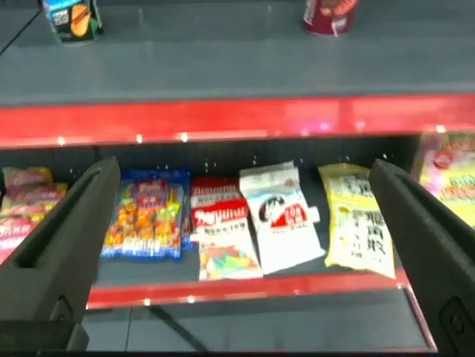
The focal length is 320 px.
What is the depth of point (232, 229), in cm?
66.9
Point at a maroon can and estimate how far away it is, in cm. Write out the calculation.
Pixel: (323, 16)
Edge pixels: (304, 17), (351, 17)
Size in the image = 351 − 304 = 47 px
Real size ≈ 6.3 cm
Distance = focal length × real size / size in the image = 320 × 6.3 / 47 = 42.9 cm
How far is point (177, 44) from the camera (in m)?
0.42
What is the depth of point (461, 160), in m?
0.61
